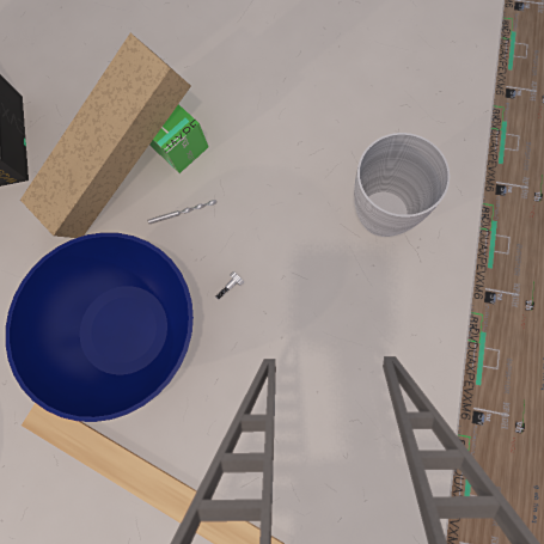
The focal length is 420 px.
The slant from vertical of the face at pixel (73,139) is 70°.
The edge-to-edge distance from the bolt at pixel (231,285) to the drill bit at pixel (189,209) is 5.8 centimetres.
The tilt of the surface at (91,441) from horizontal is 0°.
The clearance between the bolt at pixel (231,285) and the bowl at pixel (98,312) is 2.4 centimetres.
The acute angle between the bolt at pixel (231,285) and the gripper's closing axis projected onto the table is 44°.
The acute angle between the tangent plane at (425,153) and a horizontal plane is 88°.
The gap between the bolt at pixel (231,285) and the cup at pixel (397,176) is 9.5 centimetres.
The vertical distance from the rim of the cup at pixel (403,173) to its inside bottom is 6.3 centimetres.
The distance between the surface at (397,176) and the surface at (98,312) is 24.2 centimetres.
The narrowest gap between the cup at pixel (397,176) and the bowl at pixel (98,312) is 12.4 centimetres.
